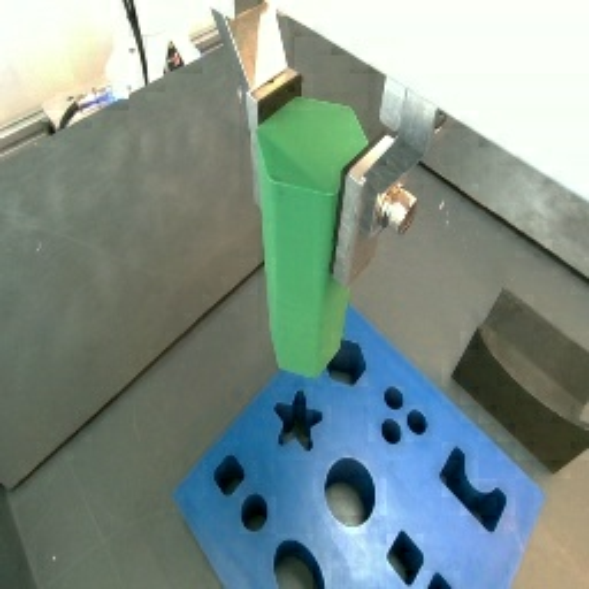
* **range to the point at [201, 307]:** 45.0 cm
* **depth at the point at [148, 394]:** 40.7 cm
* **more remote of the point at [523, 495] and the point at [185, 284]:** the point at [185, 284]
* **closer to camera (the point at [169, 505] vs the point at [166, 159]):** the point at [169, 505]
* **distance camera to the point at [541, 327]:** 38.0 cm
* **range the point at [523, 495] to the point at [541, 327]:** 14.3 cm
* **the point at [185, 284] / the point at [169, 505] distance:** 18.6 cm
